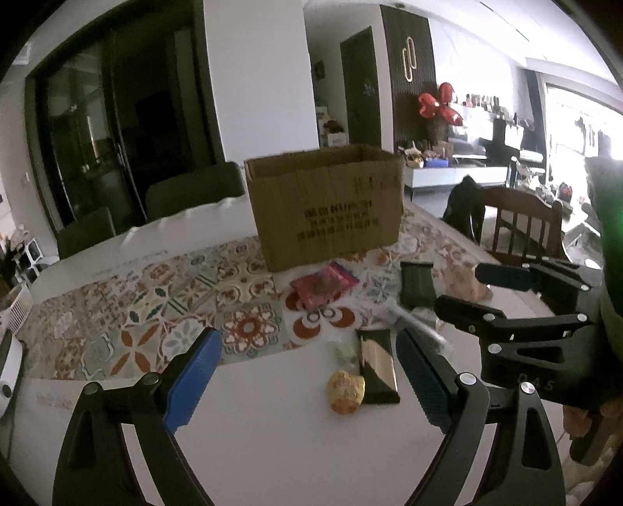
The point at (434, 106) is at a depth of 190 cm.
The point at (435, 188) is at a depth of 223 cm.
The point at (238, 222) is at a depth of 54 cm.
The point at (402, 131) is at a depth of 218 cm.
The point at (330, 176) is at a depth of 30 cm.
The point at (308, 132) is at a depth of 133 cm.
